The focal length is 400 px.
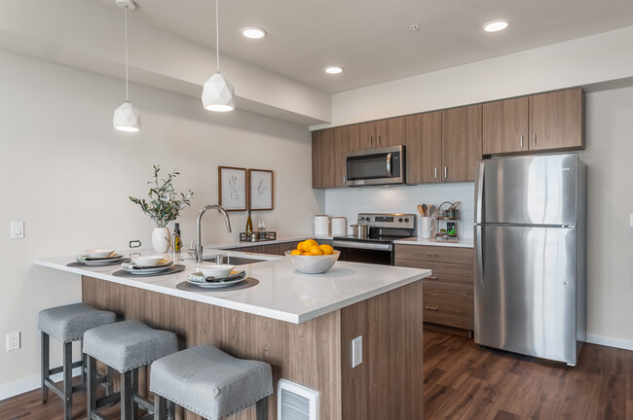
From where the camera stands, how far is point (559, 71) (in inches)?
132

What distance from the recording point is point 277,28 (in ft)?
10.0

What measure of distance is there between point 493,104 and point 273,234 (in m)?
2.50

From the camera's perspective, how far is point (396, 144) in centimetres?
432

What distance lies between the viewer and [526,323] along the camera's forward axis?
10.2ft

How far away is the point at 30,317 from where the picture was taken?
2686mm

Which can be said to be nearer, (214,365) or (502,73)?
(214,365)

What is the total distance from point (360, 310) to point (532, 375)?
6.50 feet

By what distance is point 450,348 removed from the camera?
3365mm

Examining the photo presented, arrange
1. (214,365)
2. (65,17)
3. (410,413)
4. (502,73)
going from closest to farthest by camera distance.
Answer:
(214,365)
(410,413)
(65,17)
(502,73)

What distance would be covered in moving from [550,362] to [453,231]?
1.40 meters

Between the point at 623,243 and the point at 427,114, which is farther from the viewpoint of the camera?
the point at 427,114

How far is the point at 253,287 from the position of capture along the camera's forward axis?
169cm

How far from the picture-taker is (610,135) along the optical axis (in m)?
3.39

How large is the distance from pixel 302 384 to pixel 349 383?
0.20m

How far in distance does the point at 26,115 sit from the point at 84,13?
783 mm

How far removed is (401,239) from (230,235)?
177 centimetres

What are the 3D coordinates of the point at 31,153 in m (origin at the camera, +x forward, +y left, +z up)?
(2.68, 1.93, 0.39)

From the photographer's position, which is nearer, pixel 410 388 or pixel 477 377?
pixel 410 388

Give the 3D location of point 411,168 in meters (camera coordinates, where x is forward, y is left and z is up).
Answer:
(4.23, -1.02, 0.44)

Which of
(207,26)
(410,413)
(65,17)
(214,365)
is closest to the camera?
(214,365)

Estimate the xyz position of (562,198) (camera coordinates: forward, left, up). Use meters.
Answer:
(2.93, -1.82, 0.08)

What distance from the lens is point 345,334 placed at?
4.99 feet
